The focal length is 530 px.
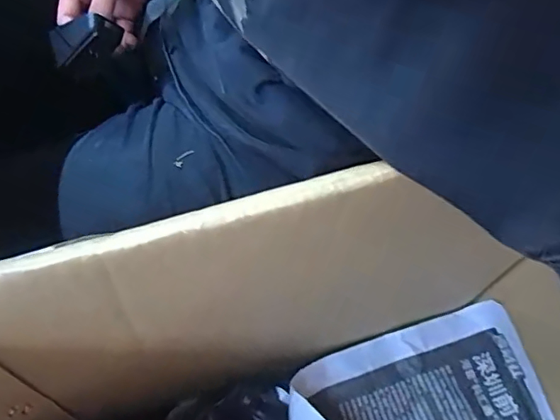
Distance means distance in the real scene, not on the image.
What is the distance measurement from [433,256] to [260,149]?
0.164m

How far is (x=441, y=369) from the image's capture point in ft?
1.354

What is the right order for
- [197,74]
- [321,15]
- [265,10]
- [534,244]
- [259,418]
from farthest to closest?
[197,74], [259,418], [265,10], [321,15], [534,244]

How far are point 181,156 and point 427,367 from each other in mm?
255

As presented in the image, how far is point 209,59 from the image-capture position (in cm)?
43.5

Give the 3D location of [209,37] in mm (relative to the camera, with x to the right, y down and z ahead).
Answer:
(-60, -142, 429)

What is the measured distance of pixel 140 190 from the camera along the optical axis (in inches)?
17.23

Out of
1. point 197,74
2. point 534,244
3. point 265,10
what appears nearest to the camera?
point 534,244

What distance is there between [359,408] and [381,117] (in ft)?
0.894

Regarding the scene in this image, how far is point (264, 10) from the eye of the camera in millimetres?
226

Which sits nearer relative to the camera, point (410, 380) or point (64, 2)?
point (410, 380)

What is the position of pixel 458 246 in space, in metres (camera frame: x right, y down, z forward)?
(0.141, 0.029, 0.449)

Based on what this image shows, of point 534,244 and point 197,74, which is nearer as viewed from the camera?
point 534,244

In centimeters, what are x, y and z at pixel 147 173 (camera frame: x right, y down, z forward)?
(-11.6, -3.2, 44.6)

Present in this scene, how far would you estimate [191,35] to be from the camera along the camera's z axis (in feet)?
1.483

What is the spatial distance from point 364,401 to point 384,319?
6.3cm

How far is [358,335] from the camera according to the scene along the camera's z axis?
0.417 meters

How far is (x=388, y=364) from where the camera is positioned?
1.350 ft

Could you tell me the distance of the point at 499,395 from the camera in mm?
411

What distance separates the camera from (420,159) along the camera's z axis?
188 millimetres

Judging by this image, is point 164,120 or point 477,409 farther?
point 164,120

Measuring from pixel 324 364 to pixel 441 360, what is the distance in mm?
90
